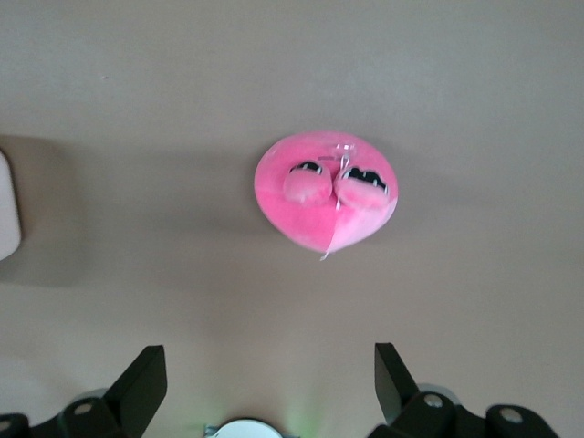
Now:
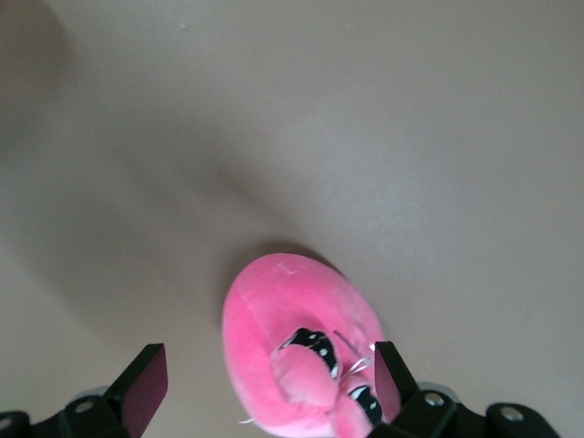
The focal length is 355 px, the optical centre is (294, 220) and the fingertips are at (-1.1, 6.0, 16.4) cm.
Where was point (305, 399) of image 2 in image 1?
[307, 194]
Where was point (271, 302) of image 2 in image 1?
[271, 175]
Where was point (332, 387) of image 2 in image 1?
[321, 178]
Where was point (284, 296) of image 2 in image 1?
[276, 165]
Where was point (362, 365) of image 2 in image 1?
[346, 160]
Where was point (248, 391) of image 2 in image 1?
[304, 234]
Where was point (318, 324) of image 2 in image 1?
[303, 158]
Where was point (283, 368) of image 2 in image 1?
[286, 190]
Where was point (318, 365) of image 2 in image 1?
[304, 173]
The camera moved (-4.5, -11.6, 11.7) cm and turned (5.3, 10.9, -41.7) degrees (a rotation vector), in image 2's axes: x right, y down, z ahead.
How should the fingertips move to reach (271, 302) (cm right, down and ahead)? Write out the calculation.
In image 1: (271, 175)
Lens distortion: small
Without the rotation = (271, 175) rotated by (-5.3, -10.9, 41.7) degrees = (233, 177)
Disparity in y = 177 - 302 = -125 px
Pixels from centre = 177 - 220 = -43 px
Depth = (focal length × move down - pixels from centre × move ahead) / disparity = (355 × (-11.6) - (-43) × 11.7) / (-125) = (-4118 - (-503.1)) / (-125) = -3614.9 / (-125) = 28.9 cm
Right of the camera = (x - centre x) × depth / focal length = (271 - 294) × 28.9 / 355 = -1.9 cm
Down from the camera = (y - centre y) × depth / focal length = (302 - 220) × 28.9 / 355 = 6.7 cm
Offset = (right, down, depth) - fingertips = (-1.9, 6.7, 28.9) - (-1.1, 6.0, 16.4) = (-0.8, 0.7, 12.5) cm
Would closing now pinch that exact spot? no
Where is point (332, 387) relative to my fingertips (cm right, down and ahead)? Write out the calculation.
In image 1: (321, 178)
Lens distortion: small
Without the rotation = (321, 178) rotated by (-5.3, -10.9, 41.7) degrees = (269, 213)
Disparity in y = 213 - 387 = -174 px
Pixels from centre = 213 - 220 = -7 px
Depth = (focal length × move down - pixels from centre × move ahead) / disparity = (355 × (-11.6) - (-7) × 11.7) / (-174) = (-4118 - (-81.9)) / (-174) = -4036.1 / (-174) = 23.2 cm
Right of the camera = (x - centre x) × depth / focal length = (332 - 294) × 23.2 / 355 = 2.5 cm
Down from the camera = (y - centre y) × depth / focal length = (387 - 220) × 23.2 / 355 = 10.9 cm
Offset = (right, down, depth) - fingertips = (2.5, 10.9, 23.2) - (-1.1, 6.0, 16.4) = (3.6, 4.9, 6.8) cm
Would closing now pinch that exact spot? no
